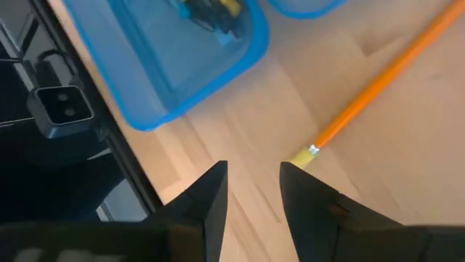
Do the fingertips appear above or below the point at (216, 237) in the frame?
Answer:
above
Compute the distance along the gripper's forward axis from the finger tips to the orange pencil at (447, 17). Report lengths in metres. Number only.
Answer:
0.036
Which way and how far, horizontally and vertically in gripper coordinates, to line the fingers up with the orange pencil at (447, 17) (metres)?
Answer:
0.099 right, 0.069 up
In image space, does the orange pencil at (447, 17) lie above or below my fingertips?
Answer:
above
